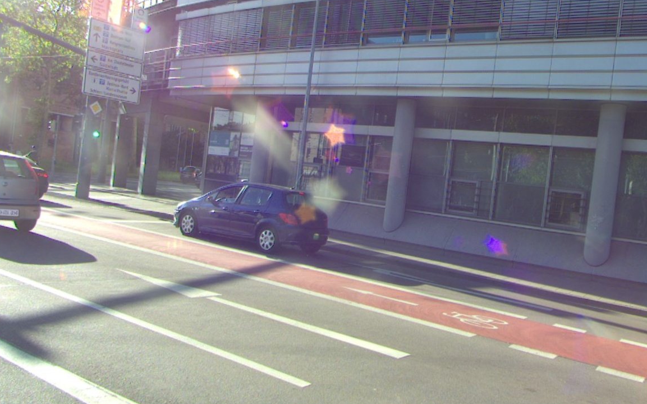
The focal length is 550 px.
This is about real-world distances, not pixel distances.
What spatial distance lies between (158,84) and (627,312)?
20756 mm

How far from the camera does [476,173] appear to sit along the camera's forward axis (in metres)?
16.2

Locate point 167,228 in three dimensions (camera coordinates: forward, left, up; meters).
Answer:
(15.46, 4.12, -0.69)

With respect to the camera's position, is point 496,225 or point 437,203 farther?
point 437,203

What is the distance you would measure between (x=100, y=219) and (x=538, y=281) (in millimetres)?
11817

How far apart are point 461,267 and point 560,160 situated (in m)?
4.37

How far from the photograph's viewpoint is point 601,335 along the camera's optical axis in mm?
7786

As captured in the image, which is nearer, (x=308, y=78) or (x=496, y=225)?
(x=496, y=225)

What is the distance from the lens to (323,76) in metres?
17.9

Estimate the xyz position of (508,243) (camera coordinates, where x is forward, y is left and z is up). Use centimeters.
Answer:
(1459, -505, -109)

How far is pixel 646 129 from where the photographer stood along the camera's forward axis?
13219 mm

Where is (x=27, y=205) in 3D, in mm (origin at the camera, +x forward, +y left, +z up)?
(10647, 5253, -66)

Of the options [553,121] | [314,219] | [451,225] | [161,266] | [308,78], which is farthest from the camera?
[308,78]

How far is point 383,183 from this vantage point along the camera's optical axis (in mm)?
20514

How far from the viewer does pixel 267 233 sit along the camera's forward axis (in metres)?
12.7

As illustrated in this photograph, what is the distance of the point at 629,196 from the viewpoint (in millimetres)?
13400

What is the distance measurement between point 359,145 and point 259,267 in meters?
9.22

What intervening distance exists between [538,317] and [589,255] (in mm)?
5572

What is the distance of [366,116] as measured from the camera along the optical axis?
18.4m

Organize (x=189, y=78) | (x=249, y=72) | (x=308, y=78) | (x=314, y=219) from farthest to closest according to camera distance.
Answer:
(x=189, y=78) → (x=249, y=72) → (x=308, y=78) → (x=314, y=219)

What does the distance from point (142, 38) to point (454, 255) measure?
16213mm

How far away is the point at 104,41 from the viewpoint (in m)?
23.1

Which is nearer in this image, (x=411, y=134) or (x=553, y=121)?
(x=553, y=121)
